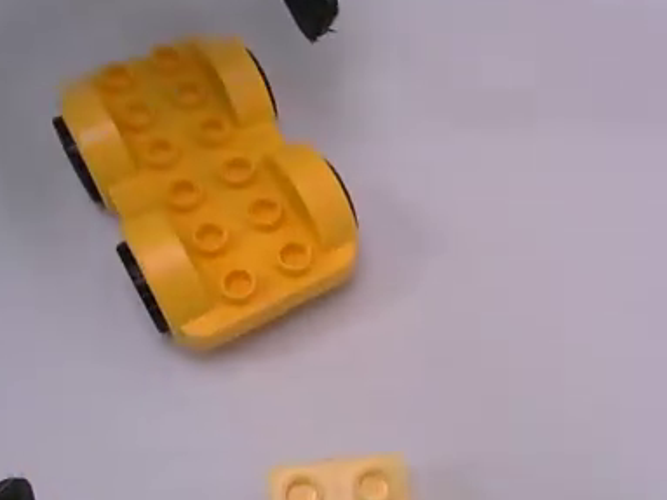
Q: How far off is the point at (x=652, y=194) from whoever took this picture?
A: 22.1 cm
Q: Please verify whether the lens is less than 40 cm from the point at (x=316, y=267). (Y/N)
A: Y
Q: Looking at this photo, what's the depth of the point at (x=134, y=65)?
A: 21.3 cm
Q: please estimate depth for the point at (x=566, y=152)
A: 22.9 cm
